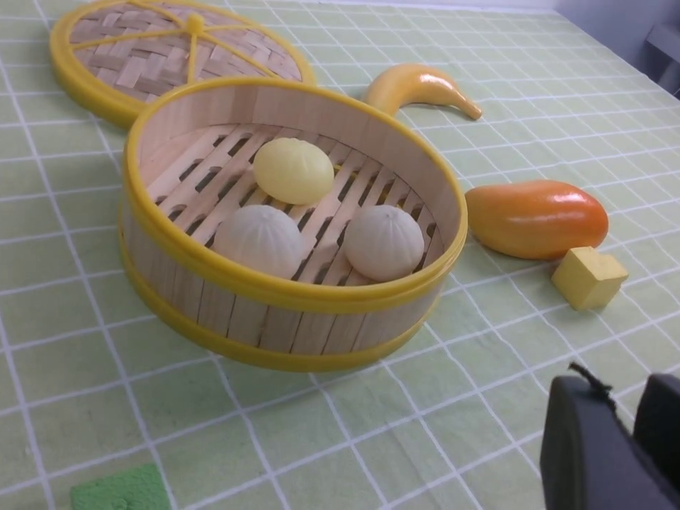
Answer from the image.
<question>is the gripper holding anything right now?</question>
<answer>no, it looks empty</answer>
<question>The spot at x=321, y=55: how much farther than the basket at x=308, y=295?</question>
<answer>14.7 inches farther.</answer>
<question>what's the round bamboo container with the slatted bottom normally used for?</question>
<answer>it's normally used for steaming food like buns and dumplings.</answer>
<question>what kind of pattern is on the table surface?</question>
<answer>white grid lines on pale green</answer>
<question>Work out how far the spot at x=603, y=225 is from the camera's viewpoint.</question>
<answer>19.7 inches.</answer>
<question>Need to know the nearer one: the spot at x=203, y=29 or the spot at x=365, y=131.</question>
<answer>Looks like the spot at x=365, y=131.</answer>
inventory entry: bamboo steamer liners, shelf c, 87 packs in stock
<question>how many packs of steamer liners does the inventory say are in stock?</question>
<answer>the inventory says there are 87 packs in stock.</answer>
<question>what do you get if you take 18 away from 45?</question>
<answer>45 minus 18 is 27.</answer>
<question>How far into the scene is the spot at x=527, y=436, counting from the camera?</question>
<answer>Around 15.1 inches.</answer>
